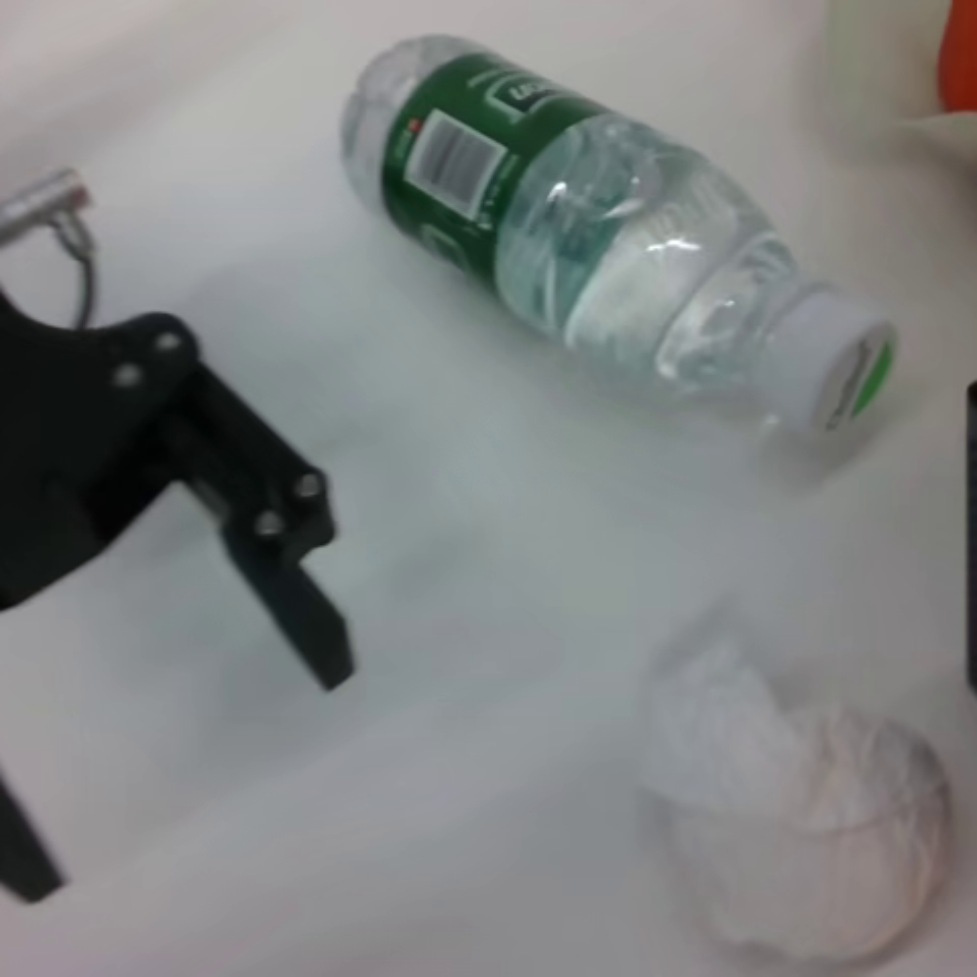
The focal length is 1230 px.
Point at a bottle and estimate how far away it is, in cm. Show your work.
Position in the image: (615, 226)
Opposite edges: (558, 345), (669, 142)
Size in pixels = √((669 − 558)² + (345 − 142)²) = 231 px
Physical size ≈ 5.8 cm
Depth = focal length × physical size / size in pixels = 1230 × 5.8 / 231 = 30.9 cm
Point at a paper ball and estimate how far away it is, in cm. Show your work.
Position in the image: (798, 825)
Opposite edges: (637, 735), (931, 893)
Size in pixels = √((931 − 637)² + (893 − 735)²) = 334 px
Physical size ≈ 6.8 cm
Depth = focal length × physical size / size in pixels = 1230 × 6.8 / 334 = 25.0 cm
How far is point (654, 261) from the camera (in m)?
0.301
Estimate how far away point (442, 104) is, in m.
0.344
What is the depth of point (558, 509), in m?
0.324
